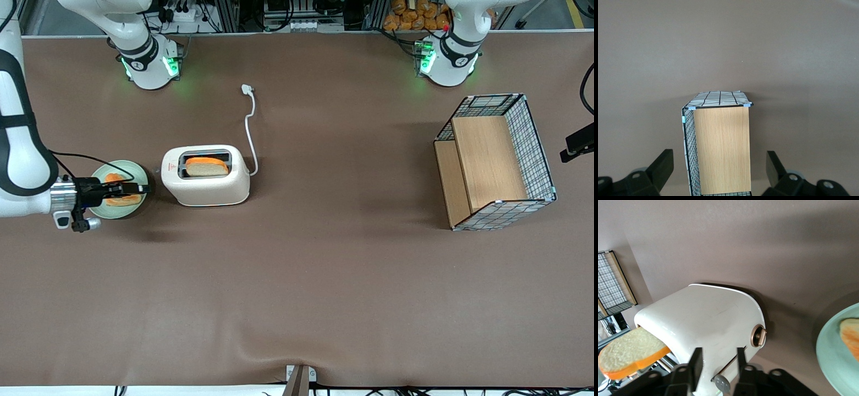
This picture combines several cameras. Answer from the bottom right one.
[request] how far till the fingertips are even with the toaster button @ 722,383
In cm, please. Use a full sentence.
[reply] Only counting the approach direction, the toaster button @ 722,383 is forward of the fingertip plane by 2.9 centimetres.
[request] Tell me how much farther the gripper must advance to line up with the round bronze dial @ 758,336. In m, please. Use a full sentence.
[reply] Counting only the direction the gripper points, the round bronze dial @ 758,336 is ahead of the jaw tips by 0.110 metres.
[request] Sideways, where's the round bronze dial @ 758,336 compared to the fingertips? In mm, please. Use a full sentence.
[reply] Lining my fingers up with the round bronze dial @ 758,336 takes a sideways move of 56 millimetres right.
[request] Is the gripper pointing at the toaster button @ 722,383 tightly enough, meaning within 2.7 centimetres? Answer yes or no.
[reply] no
